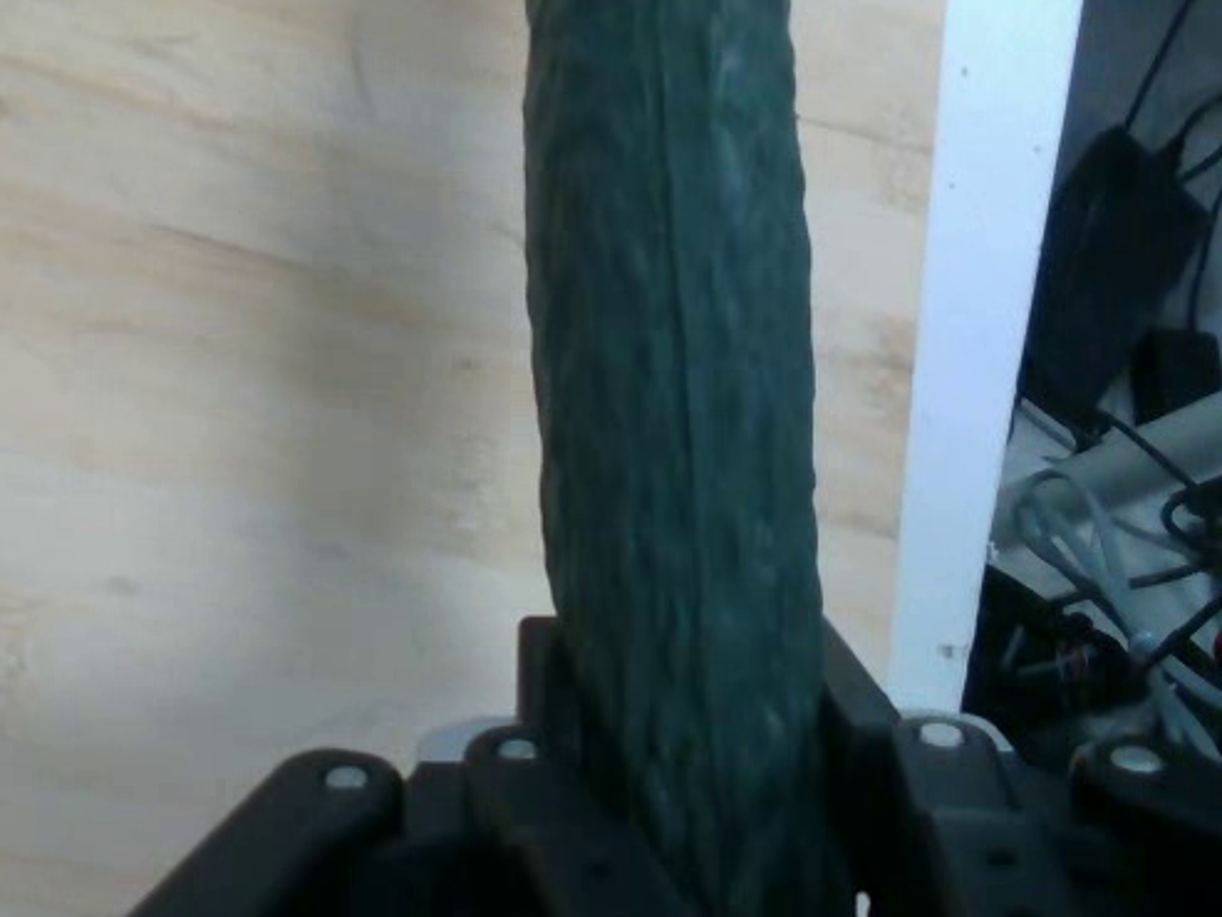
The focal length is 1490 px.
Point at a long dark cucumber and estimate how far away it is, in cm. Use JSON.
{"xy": [665, 187], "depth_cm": 16.6}
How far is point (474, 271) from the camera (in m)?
0.293
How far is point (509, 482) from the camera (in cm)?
28.4
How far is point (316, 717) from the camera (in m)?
0.262
